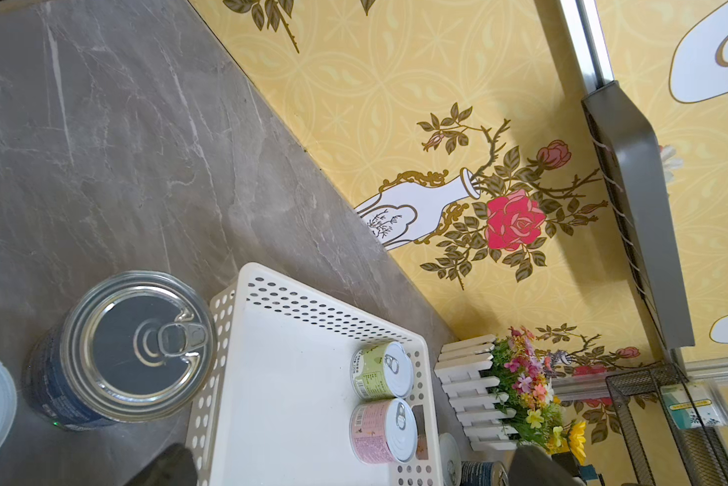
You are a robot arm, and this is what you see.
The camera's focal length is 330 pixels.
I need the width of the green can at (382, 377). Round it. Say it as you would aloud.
nine centimetres
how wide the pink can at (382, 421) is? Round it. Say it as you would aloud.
nine centimetres
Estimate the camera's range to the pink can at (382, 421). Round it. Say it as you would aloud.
forty-four centimetres
